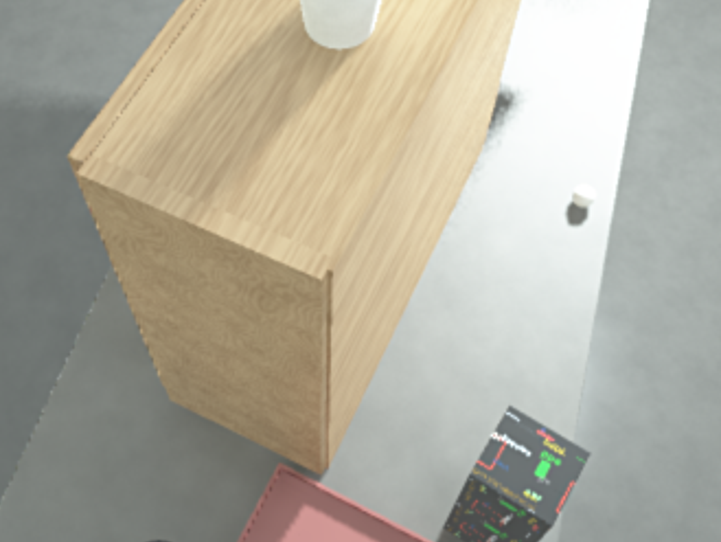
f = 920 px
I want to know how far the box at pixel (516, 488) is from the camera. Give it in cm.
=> 77.1
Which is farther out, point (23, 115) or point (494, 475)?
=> point (23, 115)
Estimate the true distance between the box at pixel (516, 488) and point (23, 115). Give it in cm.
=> 164.5
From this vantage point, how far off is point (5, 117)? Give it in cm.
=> 204.0
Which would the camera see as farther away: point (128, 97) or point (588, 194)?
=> point (588, 194)
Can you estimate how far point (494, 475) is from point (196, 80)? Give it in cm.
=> 39.9
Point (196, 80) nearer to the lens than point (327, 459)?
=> Yes
